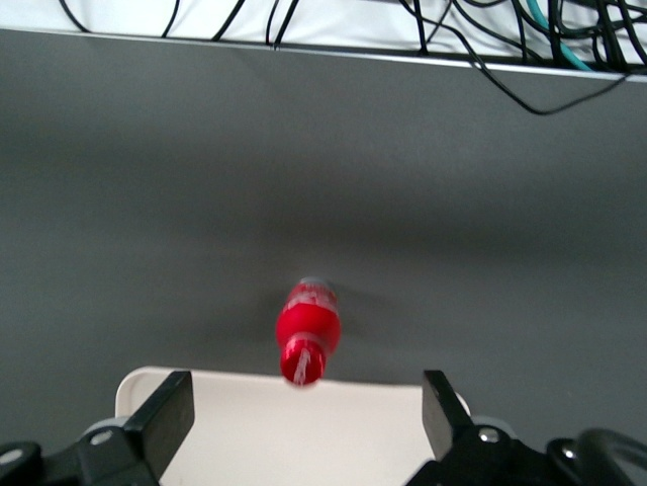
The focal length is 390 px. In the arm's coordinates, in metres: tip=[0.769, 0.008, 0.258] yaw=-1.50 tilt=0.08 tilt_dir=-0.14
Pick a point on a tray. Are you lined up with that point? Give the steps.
Tray: at (364, 435)
Going straight down, the gripper lands at: (313, 301)
Offset right in the image ≈ 0.049 m
Offset up in the image ≈ -0.171 m
Image right, in the arm's axes = (cos(yaw), sin(yaw)) = (cos(-1.50), sin(-1.50)) = (0.071, -0.997)
Image up, in the arm's axes = (-sin(yaw), cos(yaw)) = (0.997, 0.071)
Move = offset right × image right + offset up × image up = 0.049 × (0.071, -0.997) + (-0.171) × (0.997, 0.071) = (-0.167, -0.061) m
Target = tip + move = (0.769, 0.008) + (-0.167, -0.061) = (0.602, -0.053) m
Distance to move = √((-0.167)² + (-0.061)²) = 0.178 m
Lined up (within 0.02 m)? 0.178 ≥ 0.02, so no
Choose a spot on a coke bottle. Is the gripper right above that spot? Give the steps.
Coke bottle: at (308, 330)
Going straight down, the gripper lands at: (313, 301)
Offset right in the image ≈ -0.003 m
Offset up in the image ≈ -0.015 m
Image right, in the arm's axes = (cos(yaw), sin(yaw)) = (cos(-1.50), sin(-1.50)) = (0.071, -0.997)
Image up, in the arm's axes = (-sin(yaw), cos(yaw)) = (0.997, 0.071)
Move = offset right × image right + offset up × image up = -0.003 × (0.071, -0.997) + (-0.015) × (0.997, 0.071) = (-0.015, 0.002) m
Target = tip + move = (0.769, 0.008) + (-0.015, 0.002) = (0.754, 0.010) m
Distance to move = √((-0.015)² + 0.002²) = 0.015 m
Lined up (within 0.02 m)? 0.015 < 0.02, so yes
